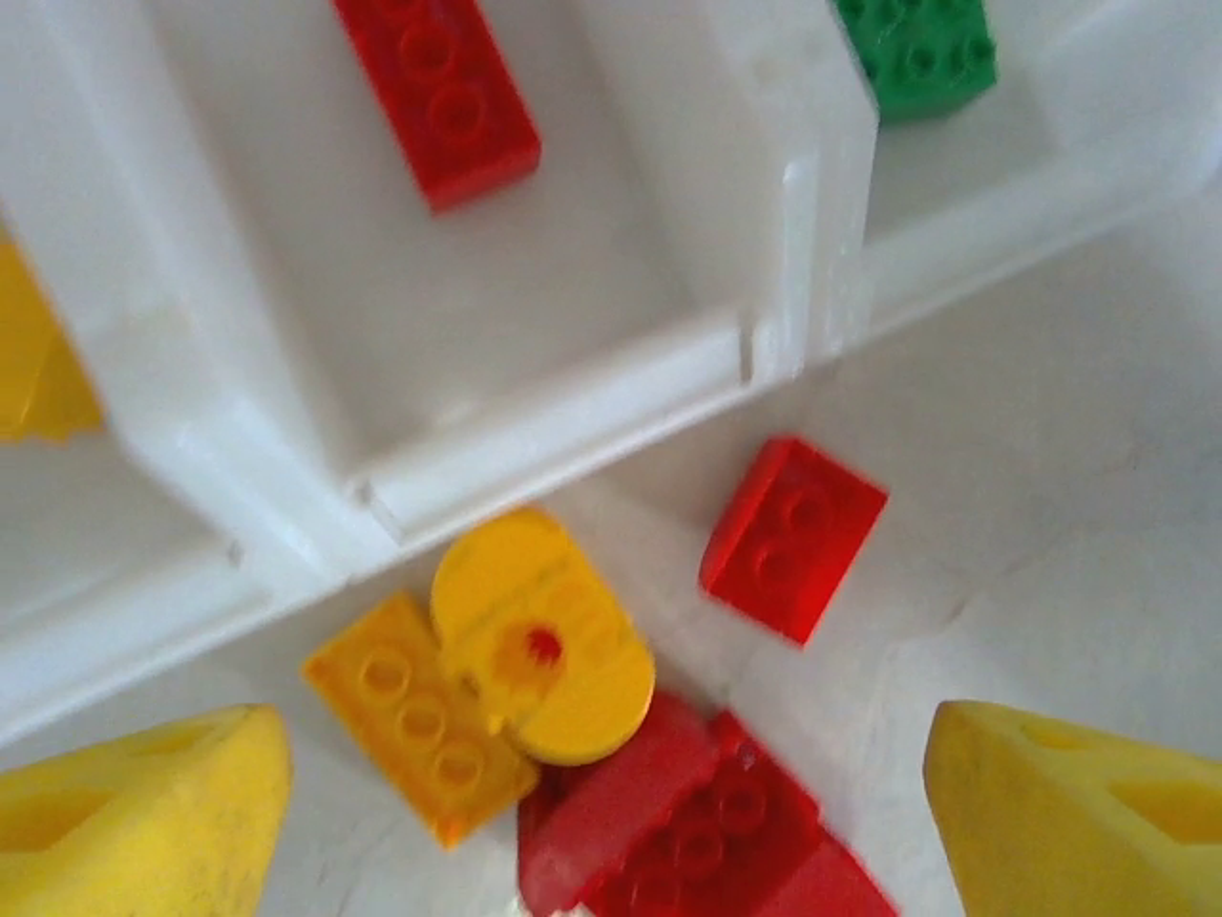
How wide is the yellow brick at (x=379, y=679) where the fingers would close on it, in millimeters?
About 31 millimeters.

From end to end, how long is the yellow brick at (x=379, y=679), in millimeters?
About 63 millimeters.

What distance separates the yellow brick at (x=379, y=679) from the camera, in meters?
About 0.196 meters.

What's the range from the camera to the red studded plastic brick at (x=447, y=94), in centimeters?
About 18.1 centimeters.

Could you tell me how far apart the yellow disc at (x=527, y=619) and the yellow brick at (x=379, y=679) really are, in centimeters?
About 4.8 centimeters.

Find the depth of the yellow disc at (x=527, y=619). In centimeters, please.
About 18.0 centimeters.

